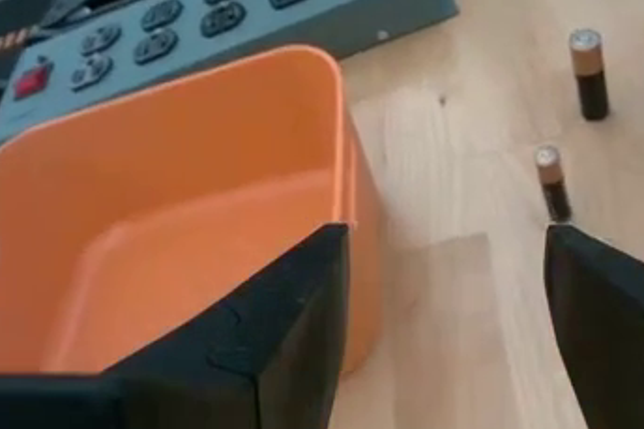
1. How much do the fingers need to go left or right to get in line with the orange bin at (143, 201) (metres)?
Approximately 0.160 metres left.
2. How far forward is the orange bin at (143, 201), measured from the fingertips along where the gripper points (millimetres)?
Something like 216 millimetres.
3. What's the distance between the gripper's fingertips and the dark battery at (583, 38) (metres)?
I'd put it at 0.188 metres.
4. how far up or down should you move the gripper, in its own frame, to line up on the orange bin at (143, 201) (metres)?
It's 0.093 metres down in the gripper's frame.
